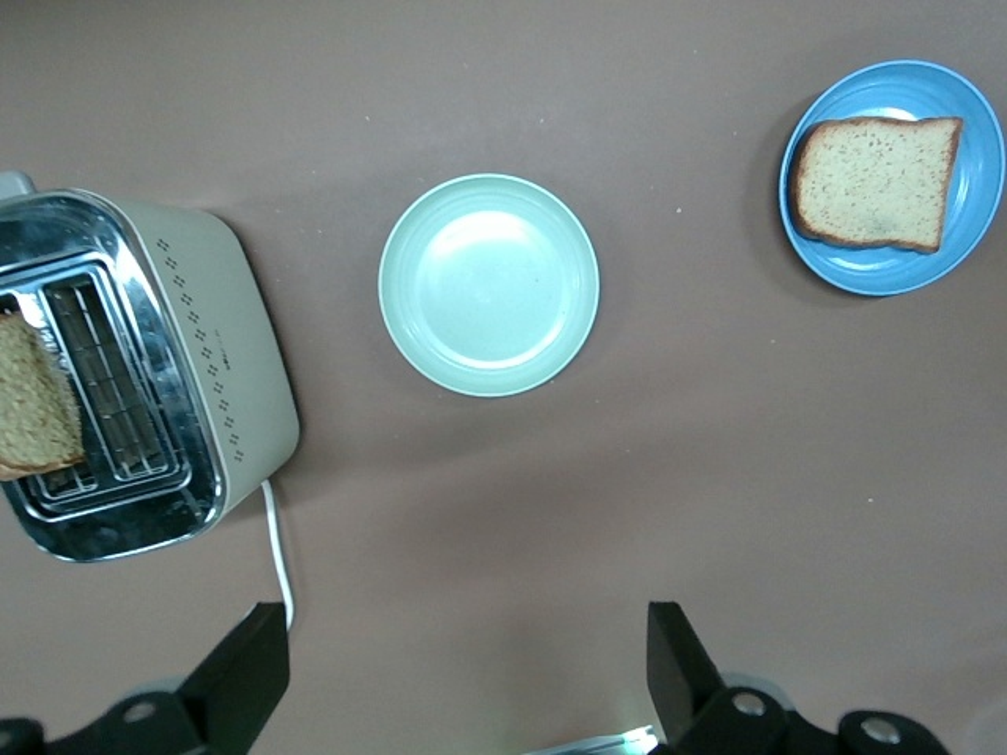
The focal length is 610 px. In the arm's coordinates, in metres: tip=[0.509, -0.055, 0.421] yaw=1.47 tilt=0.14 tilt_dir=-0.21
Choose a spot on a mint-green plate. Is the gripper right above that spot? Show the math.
Mint-green plate: at (488, 279)
Going straight down, the gripper lands at: (503, 351)
Offset right in the image ≈ -0.012 m
Offset up in the image ≈ 0.067 m
Image right, in the arm's axes = (cos(yaw), sin(yaw)) = (cos(1.47), sin(1.47)) = (0.101, 0.995)
Image up, in the arm's axes = (-sin(yaw), cos(yaw)) = (-0.995, 0.101)
Move = offset right * image right + offset up * image up = -0.012 * (0.101, 0.995) + 0.067 * (-0.995, 0.101) = (-0.068, -0.005) m
Target = tip + move = (0.509, -0.055) + (-0.068, -0.005) = (0.441, -0.060) m
Length of the move = sqrt((-0.068)^2 + (-0.005)^2) = 0.068 m
Lined up (within 0.02 m)? 0.068 >= 0.02, so no
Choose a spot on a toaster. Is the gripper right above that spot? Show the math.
Toaster: at (137, 291)
Going straight down, the gripper lands at: (503, 351)
Offset right in the image ≈ -0.232 m
Offset up in the image ≈ 0.074 m
Image right, in the arm's axes = (cos(yaw), sin(yaw)) = (cos(1.47), sin(1.47)) = (0.101, 0.995)
Image up, in the arm's axes = (-sin(yaw), cos(yaw)) = (-0.995, 0.101)
Move = offset right * image right + offset up * image up = -0.232 * (0.101, 0.995) + 0.074 * (-0.995, 0.101) = (-0.097, -0.223) m
Target = tip + move = (0.509, -0.055) + (-0.097, -0.223) = (0.412, -0.278) m
Length of the move = sqrt((-0.097)^2 + (-0.223)^2) = 0.243 m
Lined up (within 0.02 m)? 0.243 >= 0.02, so no
